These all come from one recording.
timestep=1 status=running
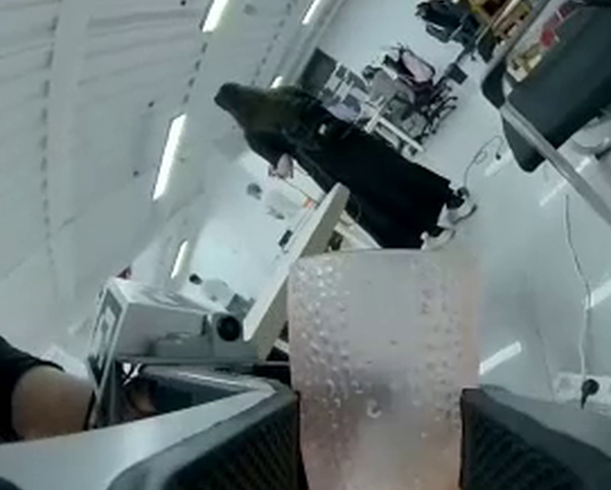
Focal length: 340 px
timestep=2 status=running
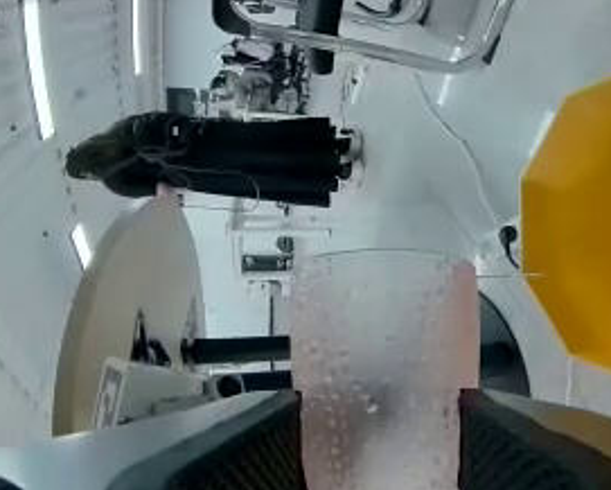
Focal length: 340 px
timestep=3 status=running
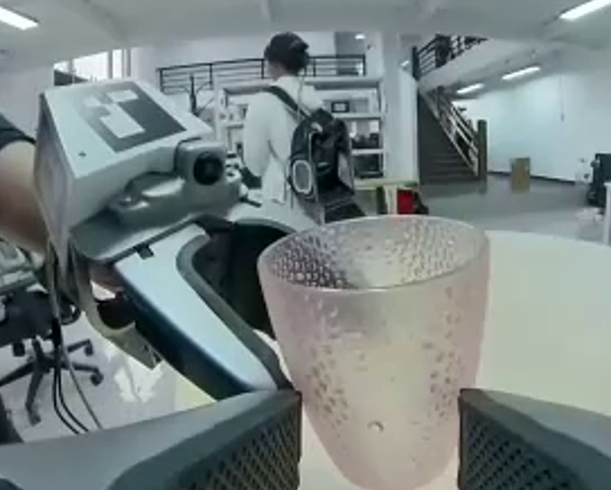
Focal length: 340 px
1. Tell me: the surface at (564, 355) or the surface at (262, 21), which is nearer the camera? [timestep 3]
surface at (564, 355)
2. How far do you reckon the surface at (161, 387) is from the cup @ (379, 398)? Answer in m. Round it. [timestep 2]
0.17
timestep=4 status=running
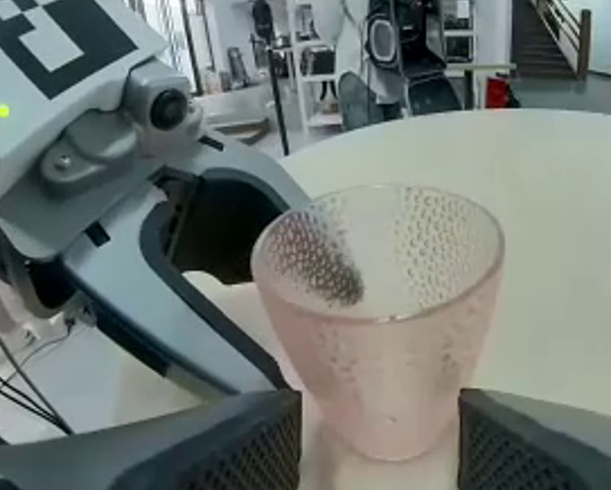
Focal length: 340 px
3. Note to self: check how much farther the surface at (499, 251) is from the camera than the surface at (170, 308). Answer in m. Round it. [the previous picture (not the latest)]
0.76
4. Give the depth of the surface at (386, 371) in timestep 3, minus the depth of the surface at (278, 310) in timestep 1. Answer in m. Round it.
-0.29
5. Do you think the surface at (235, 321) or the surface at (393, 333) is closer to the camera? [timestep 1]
surface at (393, 333)
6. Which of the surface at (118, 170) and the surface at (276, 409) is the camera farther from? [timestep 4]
surface at (118, 170)
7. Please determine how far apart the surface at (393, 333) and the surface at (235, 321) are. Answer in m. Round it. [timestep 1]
0.17
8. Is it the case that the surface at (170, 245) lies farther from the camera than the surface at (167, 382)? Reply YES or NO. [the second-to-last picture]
NO.
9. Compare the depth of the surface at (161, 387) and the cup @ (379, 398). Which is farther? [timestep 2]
surface at (161, 387)
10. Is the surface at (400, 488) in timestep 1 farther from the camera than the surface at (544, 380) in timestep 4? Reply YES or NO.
NO.
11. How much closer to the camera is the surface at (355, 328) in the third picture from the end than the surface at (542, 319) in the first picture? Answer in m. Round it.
0.81
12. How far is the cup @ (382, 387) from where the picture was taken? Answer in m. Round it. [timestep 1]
0.09
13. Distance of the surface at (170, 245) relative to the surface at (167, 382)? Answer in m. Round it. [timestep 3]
1.99
